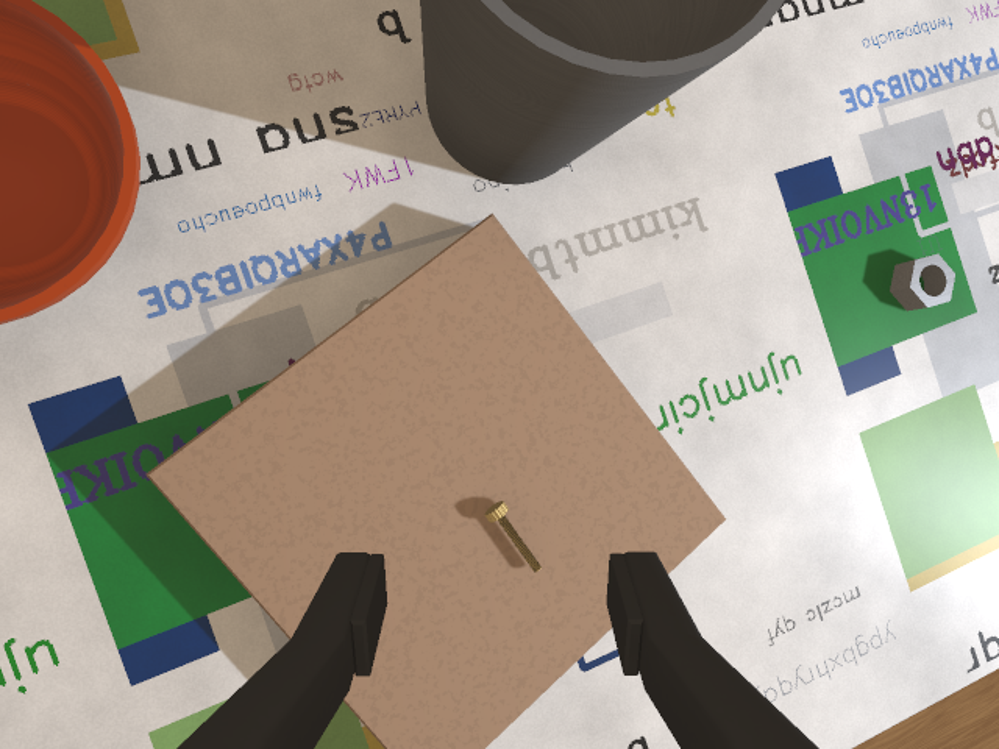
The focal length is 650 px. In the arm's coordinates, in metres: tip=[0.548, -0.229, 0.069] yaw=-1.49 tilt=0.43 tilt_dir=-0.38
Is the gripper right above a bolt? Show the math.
Bolt: at (500, 517)
Going straight down, the gripper lands at: (441, 503)
Error right in the image ~ 0.018 m
Error up in the image ~ -0.003 m
Image right, in the arm's axes = (cos(yaw), sin(yaw)) = (cos(-1.49), sin(-1.49)) = (0.081, -0.997)
Image up, in the arm's axes = (-sin(yaw), cos(yaw)) = (0.997, 0.081)
Move = error right * image right + error up * image up = 0.018 * (0.081, -0.997) + (-0.003) * (0.997, 0.081) = (-0.002, -0.018) m
Target = tip + move = (0.548, -0.229) + (-0.002, -0.018) = (0.546, -0.247) m
Distance to move = sqrt((-0.002)**2 + (-0.018)**2) = 0.018 m
Lined up (within 0.02 m)? 0.018 < 0.02, so yes
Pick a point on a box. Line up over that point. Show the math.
Box: at (422, 482)
Going straight down, the gripper lands at: (441, 503)
Error right in the image ~ -0.005 m
Error up in the image ~ 0.006 m
Image right, in the arm's axes = (cos(yaw), sin(yaw)) = (cos(-1.49), sin(-1.49)) = (0.081, -0.997)
Image up, in the arm's axes = (-sin(yaw), cos(yaw)) = (0.997, 0.081)
Move = error right * image right + error up * image up = -0.005 * (0.081, -0.997) + 0.006 * (0.997, 0.081) = (0.006, 0.005) m
Target = tip + move = (0.548, -0.229) + (0.006, 0.005) = (0.554, -0.224) m
Distance to move = sqrt(0.006**2 + 0.005**2) = 0.008 m
Already lined up (within 0.02 m)? 0.008 < 0.02, so yes
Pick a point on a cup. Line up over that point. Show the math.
Cup: at (556, 91)
Going straight down, the gripper lands at: (441, 503)
Error right in the image ~ 0.017 m
Error up in the image ~ 0.099 m
Image right, in the arm's axes = (cos(yaw), sin(yaw)) = (cos(-1.49), sin(-1.49)) = (0.081, -0.997)
Image up, in the arm's axes = (-sin(yaw), cos(yaw)) = (0.997, 0.081)
Move = error right * image right + error up * image up = 0.017 * (0.081, -0.997) + 0.099 * (0.997, 0.081) = (0.100, -0.009) m
Target = tip + move = (0.548, -0.229) + (0.100, -0.009) = (0.648, -0.238) m
Distance to move = sqrt(0.100**2 + (-0.009)**2) = 0.100 m
Already lined up (within 0.02 m)? 0.100 >= 0.02, so no
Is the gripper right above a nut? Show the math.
Nut: at (932, 283)
Going straight down, the gripper lands at: (441, 503)
Error right in the image ~ 0.201 m
Error up in the image ~ 0.079 m
Image right, in the arm's axes = (cos(yaw), sin(yaw)) = (cos(-1.49), sin(-1.49)) = (0.081, -0.997)
Image up, in the arm's axes = (-sin(yaw), cos(yaw)) = (0.997, 0.081)
Move = error right * image right + error up * image up = 0.201 * (0.081, -0.997) + 0.079 * (0.997, 0.081) = (0.095, -0.194) m
Target = tip + move = (0.548, -0.229) + (0.095, -0.194) = (0.643, -0.423) m
Distance to move = sqrt(0.095**2 + (-0.194)**2) = 0.216 m
Lined up (within 0.02 m)? 0.216 >= 0.02, so no
